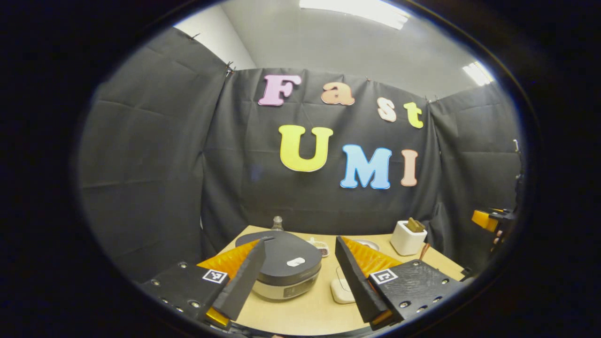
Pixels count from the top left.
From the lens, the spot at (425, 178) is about 0.990 m away.
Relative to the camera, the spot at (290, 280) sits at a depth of 0.273 m.
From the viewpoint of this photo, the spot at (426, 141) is 0.981 m away.
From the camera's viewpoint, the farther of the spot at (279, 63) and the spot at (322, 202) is the spot at (279, 63).
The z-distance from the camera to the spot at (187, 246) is 0.669 m.
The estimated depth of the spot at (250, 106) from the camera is 0.968 m.
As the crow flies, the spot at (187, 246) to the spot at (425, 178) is 1.957 m.
